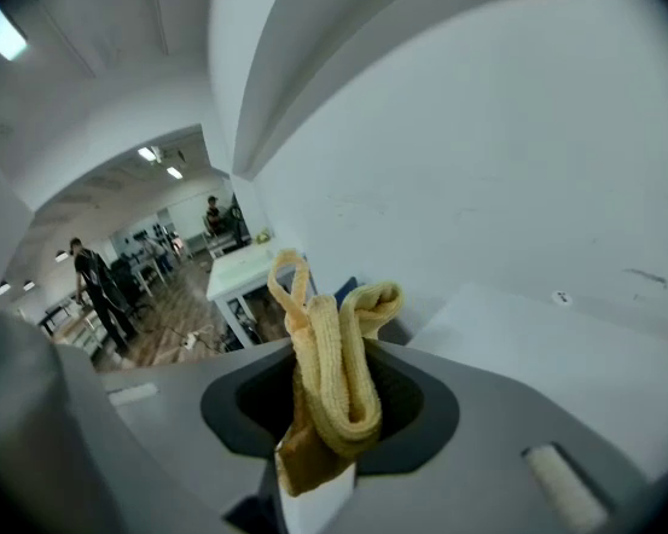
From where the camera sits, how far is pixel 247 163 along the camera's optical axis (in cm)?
138.5

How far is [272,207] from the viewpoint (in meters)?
1.38

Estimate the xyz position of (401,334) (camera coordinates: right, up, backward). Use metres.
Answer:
(0.223, -0.225, -0.571)

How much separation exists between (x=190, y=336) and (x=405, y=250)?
2434mm

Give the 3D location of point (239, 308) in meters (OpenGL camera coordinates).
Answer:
(-1.107, -0.503, -2.005)

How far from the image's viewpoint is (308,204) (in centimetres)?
77.1

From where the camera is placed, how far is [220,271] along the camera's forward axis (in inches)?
45.47

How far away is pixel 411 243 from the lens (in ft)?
1.28

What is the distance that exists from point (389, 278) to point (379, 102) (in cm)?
43.6

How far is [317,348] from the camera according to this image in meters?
0.09

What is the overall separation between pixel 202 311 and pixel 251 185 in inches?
74.68

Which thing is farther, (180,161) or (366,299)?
(180,161)

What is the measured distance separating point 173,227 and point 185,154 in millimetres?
2272

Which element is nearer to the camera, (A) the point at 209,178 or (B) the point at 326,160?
(B) the point at 326,160

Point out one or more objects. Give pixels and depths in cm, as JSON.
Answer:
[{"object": "cloth", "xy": [336, 364], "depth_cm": 8.8}]

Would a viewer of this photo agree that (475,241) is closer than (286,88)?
Yes

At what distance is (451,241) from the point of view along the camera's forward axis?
303mm

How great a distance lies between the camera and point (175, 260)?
466.3cm
